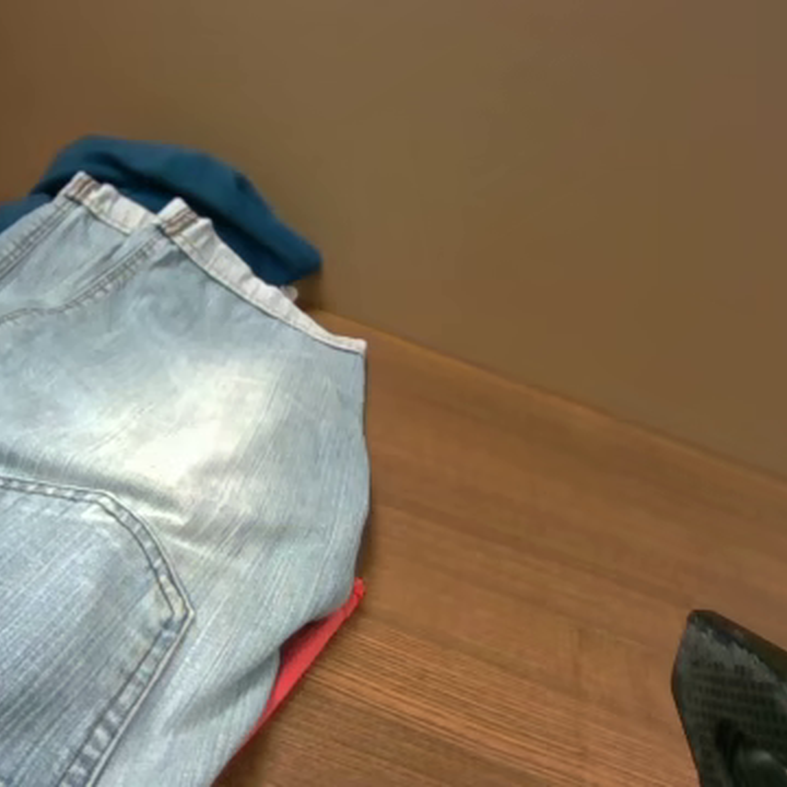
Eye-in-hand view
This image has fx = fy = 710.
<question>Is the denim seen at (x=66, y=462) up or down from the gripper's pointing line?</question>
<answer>down</answer>
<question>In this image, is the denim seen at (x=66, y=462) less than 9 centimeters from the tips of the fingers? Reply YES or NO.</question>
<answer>NO</answer>
